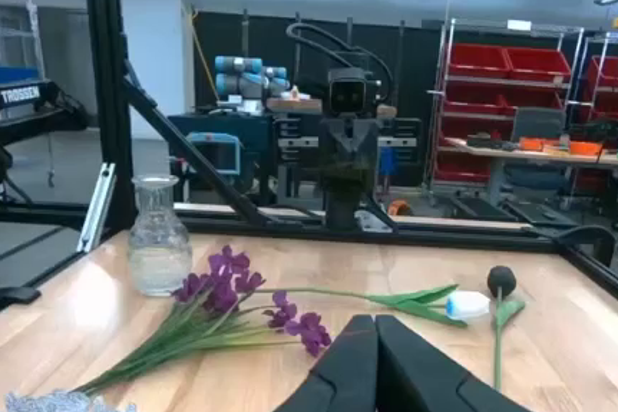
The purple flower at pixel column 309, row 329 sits 33.4 cm from the gripper's fingertips.
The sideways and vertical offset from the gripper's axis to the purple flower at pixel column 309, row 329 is 3.3 cm to the left and 16.6 cm down.
